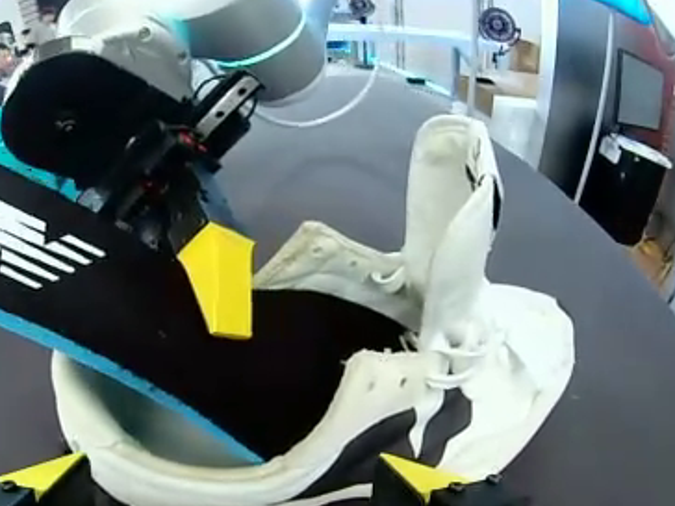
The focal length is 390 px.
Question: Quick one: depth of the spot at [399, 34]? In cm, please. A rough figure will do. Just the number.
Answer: 205

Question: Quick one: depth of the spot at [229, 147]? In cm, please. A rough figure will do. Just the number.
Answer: 19

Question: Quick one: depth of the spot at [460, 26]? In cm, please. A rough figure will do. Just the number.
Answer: 341

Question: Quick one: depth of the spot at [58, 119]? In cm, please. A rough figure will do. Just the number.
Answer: 13

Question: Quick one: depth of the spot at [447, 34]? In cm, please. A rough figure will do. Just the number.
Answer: 217

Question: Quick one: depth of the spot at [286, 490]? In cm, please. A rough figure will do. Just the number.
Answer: 12

